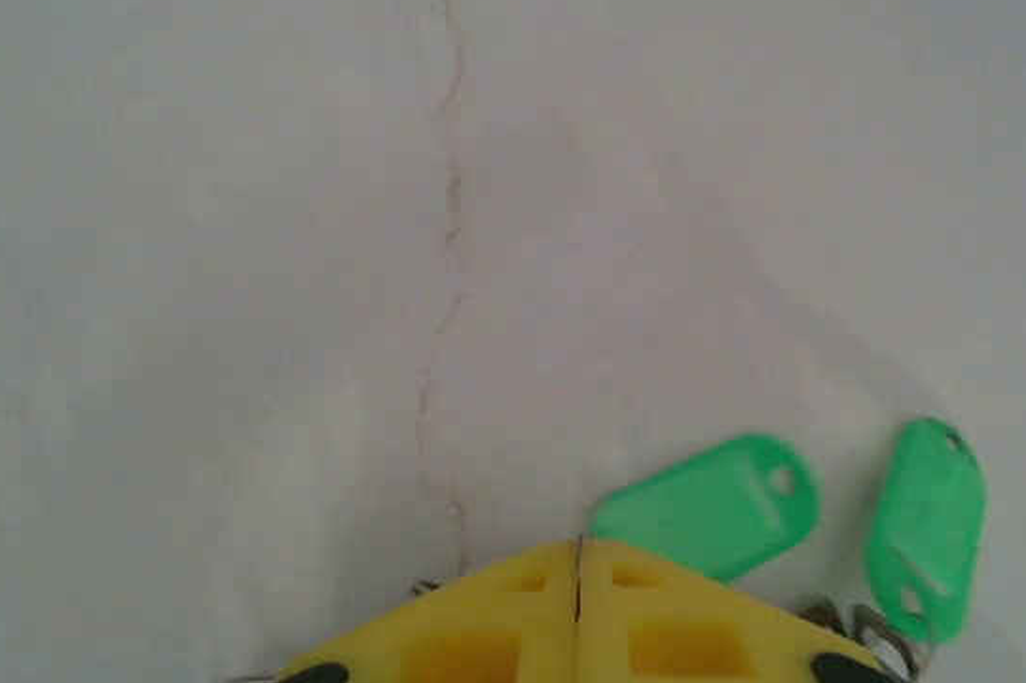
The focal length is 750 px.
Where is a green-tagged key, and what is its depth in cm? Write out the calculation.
Location: (725, 511)
Edge pixels: (682, 463), (735, 577)
Size in pixels = sqrt((735 - 682)^2 + (577 - 463)^2) = 126 px
Physical size ≈ 2.2 cm
Distance from the camera = focal length * physical size / size in pixels = 750 * 2.2 / 126 = 13.1 cm
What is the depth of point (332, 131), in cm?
14.9
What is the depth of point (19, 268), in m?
0.129
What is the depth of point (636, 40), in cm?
17.1
